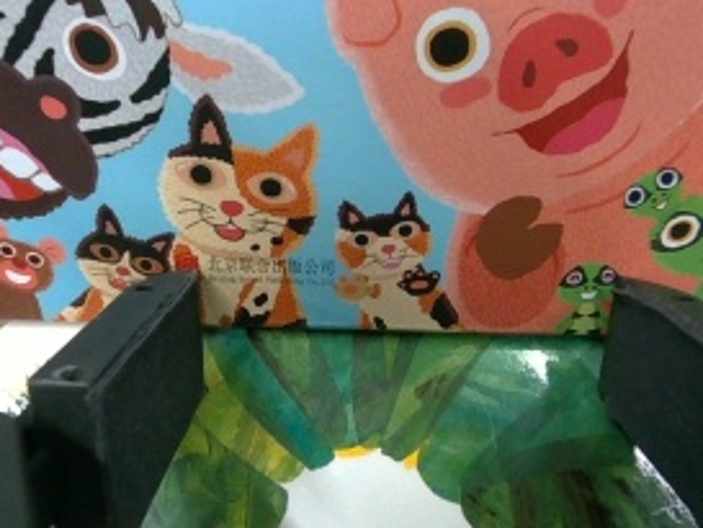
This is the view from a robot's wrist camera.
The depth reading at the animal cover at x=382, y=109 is 3.0 inches.
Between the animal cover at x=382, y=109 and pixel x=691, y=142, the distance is 1.7 inches.
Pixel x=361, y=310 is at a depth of 3.7 inches.
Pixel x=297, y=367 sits 3.7 inches from the camera.
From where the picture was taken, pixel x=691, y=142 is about 3.0 inches away.
